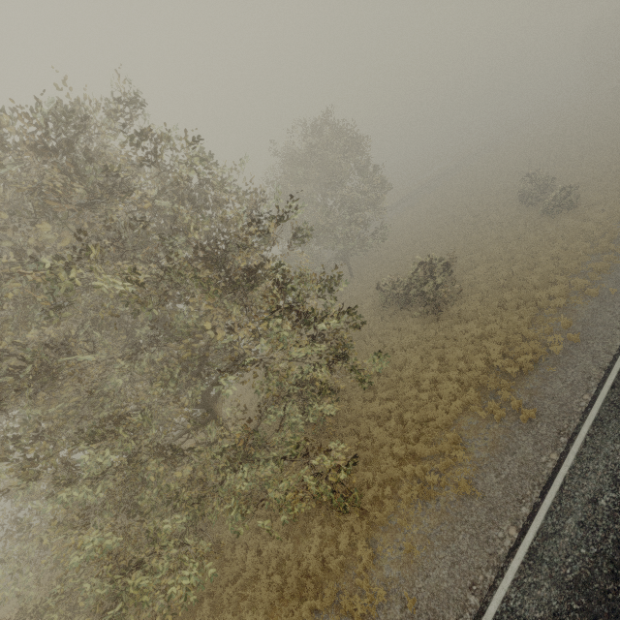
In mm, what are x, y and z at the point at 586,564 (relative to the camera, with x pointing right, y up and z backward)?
(6946, -6386, -7785)

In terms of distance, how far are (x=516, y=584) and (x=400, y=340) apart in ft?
40.8

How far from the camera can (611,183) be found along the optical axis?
81.5 ft

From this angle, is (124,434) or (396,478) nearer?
(124,434)

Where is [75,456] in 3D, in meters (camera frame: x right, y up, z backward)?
(-18.05, -11.27, -23.81)

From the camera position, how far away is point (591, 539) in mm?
8133

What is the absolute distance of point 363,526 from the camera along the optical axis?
34.5 ft

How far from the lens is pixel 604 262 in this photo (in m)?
16.9

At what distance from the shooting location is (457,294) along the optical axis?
19625mm

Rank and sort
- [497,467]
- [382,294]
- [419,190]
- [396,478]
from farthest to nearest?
[419,190]
[382,294]
[396,478]
[497,467]

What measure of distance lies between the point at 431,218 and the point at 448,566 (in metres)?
32.9

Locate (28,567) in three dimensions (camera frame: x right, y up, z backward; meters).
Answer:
(-9.56, -8.74, -10.53)

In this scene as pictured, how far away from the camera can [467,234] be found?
88.4 feet

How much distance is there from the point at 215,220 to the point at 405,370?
480 inches

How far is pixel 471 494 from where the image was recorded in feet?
34.0

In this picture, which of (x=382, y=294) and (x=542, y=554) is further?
(x=382, y=294)

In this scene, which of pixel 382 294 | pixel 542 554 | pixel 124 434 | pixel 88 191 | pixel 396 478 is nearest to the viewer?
pixel 88 191

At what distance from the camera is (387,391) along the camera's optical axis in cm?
1588

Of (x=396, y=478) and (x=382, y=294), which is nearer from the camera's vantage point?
(x=396, y=478)
